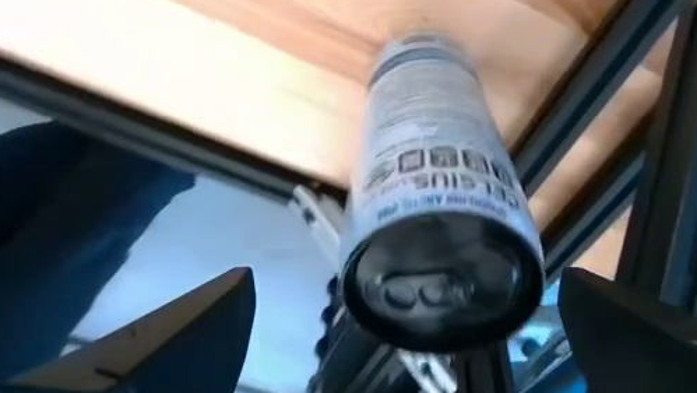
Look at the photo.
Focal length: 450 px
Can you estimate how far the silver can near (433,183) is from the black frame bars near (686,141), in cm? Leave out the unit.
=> 9
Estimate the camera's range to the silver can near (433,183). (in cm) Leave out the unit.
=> 12
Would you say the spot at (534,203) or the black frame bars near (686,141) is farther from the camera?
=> spot at (534,203)
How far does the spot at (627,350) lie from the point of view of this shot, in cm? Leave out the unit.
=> 8
